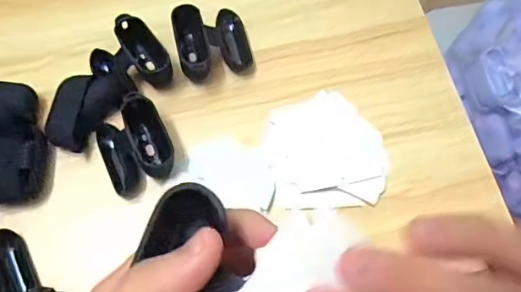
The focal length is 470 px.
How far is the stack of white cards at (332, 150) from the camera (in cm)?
39.3
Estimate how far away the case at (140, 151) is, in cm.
37.7
